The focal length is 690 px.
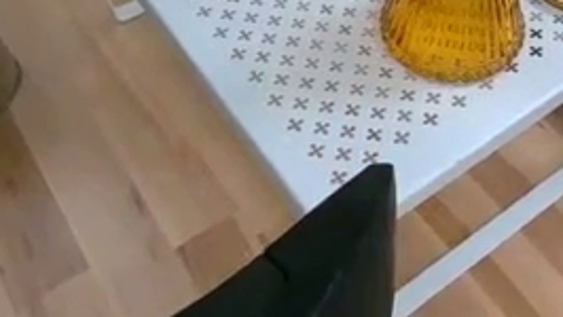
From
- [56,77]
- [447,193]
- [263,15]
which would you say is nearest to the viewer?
[263,15]

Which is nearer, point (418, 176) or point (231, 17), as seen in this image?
point (418, 176)

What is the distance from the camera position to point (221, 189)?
467mm

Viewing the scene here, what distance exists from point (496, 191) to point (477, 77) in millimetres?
164

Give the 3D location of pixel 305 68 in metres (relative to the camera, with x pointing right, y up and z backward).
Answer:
(0.012, 0.041, -0.316)

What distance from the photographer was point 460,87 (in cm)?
30.0

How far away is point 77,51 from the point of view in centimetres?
54.2

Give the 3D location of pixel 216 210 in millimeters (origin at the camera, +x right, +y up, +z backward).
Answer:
(-38, -32, -459)

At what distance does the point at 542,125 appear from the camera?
0.46 m

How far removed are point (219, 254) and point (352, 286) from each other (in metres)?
0.38

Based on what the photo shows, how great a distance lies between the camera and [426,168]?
281mm

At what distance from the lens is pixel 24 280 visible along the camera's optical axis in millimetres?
453

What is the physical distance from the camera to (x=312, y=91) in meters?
0.31

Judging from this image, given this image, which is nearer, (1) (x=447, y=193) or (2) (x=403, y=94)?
(2) (x=403, y=94)

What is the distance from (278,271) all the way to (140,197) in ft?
1.33

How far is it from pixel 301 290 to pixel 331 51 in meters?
0.26

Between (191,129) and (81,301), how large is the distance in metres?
0.12

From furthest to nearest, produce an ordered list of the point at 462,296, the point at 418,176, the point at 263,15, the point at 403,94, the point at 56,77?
the point at 56,77 > the point at 462,296 > the point at 263,15 > the point at 403,94 > the point at 418,176

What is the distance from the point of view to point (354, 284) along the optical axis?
0.07 metres

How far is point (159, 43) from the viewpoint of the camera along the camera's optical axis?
1.762 feet

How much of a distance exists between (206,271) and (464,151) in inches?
8.17

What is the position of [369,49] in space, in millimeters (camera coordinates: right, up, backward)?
(41, 50, -318)

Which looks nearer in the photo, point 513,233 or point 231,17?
point 231,17
